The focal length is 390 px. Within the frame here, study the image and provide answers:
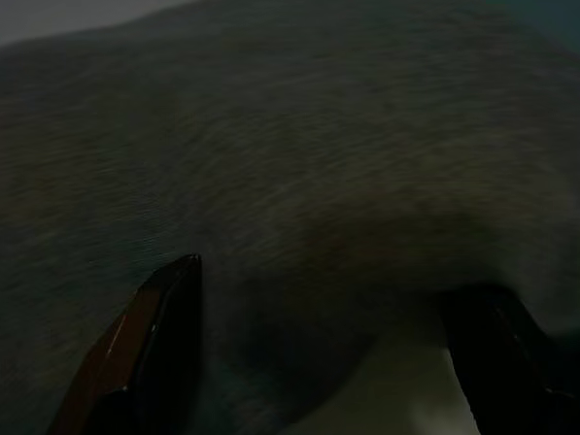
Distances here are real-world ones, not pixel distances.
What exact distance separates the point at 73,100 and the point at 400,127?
90 millimetres

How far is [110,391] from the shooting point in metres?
0.062

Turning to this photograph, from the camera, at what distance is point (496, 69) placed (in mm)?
95

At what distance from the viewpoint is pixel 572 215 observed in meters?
0.084

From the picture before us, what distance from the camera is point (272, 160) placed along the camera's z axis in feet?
0.287

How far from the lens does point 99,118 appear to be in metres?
0.107

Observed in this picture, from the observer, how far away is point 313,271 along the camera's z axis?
79 mm

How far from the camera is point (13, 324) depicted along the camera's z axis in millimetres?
92

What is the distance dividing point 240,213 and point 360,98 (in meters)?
0.039

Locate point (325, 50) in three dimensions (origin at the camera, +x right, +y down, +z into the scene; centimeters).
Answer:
(1.0, -4.5, 10.6)

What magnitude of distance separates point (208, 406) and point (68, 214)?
0.059 meters

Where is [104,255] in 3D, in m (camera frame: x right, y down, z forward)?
(-0.046, 0.010, 0.097)

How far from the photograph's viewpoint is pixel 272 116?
0.305 ft

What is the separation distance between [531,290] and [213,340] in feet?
0.232

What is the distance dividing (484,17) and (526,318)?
0.255 ft

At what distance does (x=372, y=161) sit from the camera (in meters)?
0.082

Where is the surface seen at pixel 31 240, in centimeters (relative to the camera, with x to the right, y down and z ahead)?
(-6.4, 0.6, 9.6)

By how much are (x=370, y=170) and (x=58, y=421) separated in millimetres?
70

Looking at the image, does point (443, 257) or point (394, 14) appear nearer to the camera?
point (443, 257)
